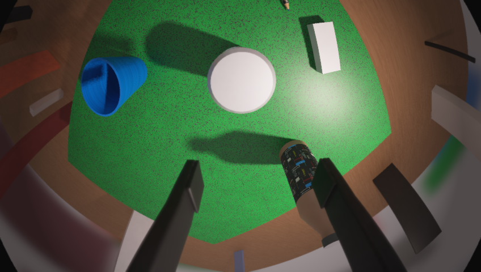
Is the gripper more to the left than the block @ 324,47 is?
yes
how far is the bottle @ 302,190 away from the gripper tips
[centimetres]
That's about 17.9 centimetres.
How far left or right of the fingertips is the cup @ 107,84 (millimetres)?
My estimate is 235 millimetres left.
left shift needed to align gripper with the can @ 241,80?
yes
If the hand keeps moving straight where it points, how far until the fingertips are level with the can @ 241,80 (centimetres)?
Around 8.1 centimetres forward.
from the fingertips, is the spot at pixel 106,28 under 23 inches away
yes
